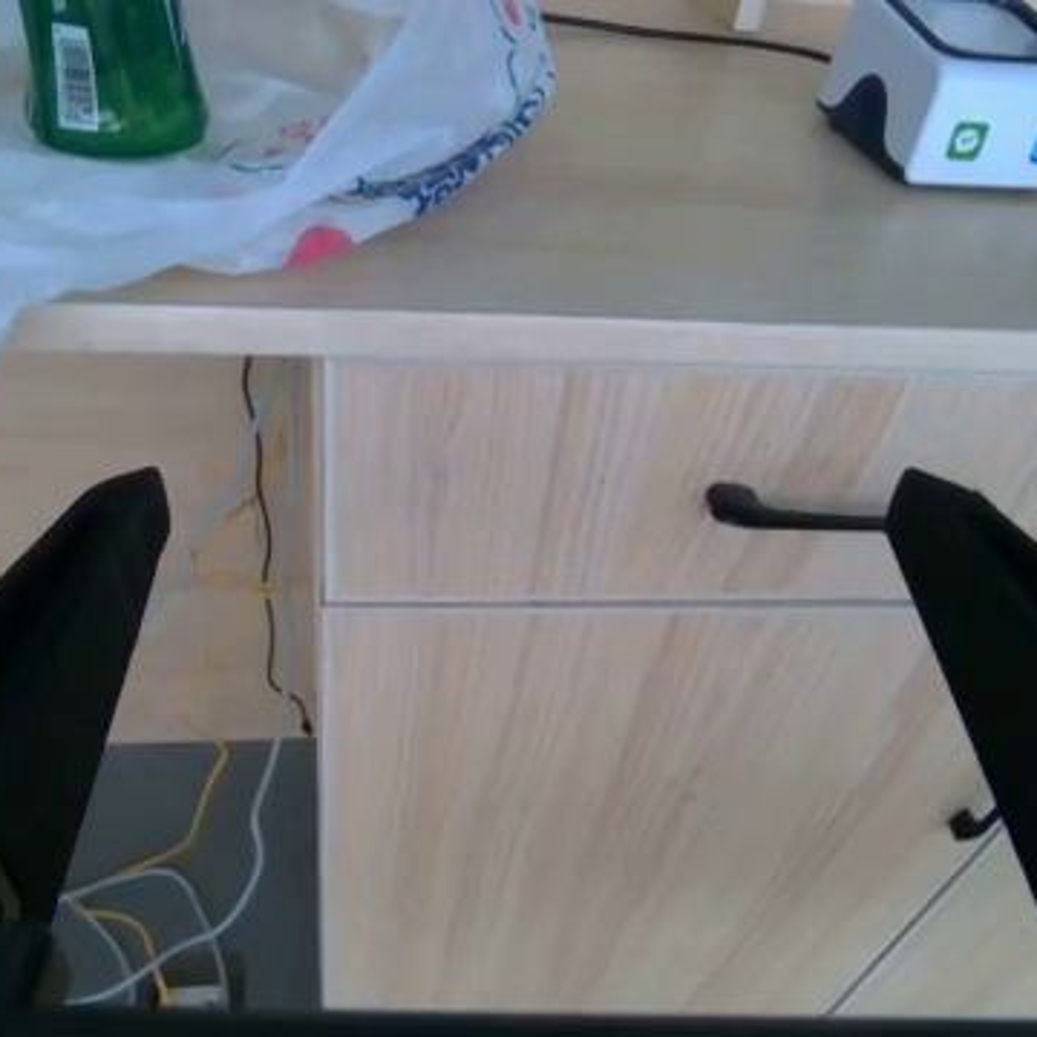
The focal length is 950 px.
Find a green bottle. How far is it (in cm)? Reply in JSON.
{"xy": [110, 99], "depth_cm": 33.6}
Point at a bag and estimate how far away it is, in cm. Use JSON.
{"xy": [373, 96], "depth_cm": 31.9}
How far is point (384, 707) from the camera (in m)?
0.47
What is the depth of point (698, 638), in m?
0.46
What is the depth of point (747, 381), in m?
0.35
